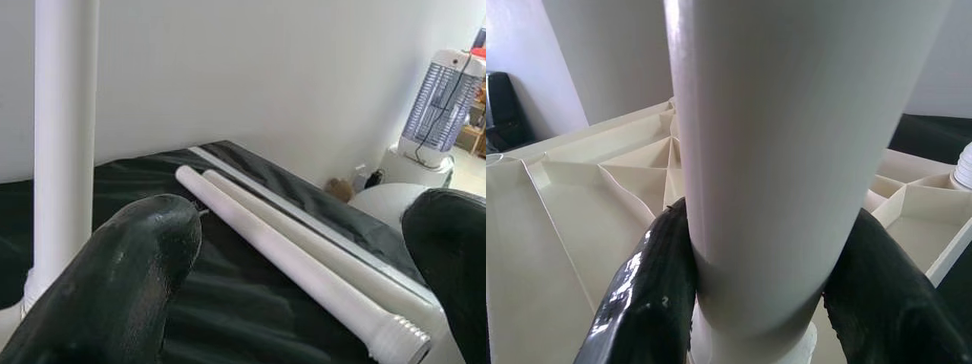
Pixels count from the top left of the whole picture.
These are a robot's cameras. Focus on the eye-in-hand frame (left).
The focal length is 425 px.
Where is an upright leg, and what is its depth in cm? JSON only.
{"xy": [65, 98], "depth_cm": 25.8}
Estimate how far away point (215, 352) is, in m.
0.343
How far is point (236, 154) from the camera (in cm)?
73.8
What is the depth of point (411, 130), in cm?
133.9
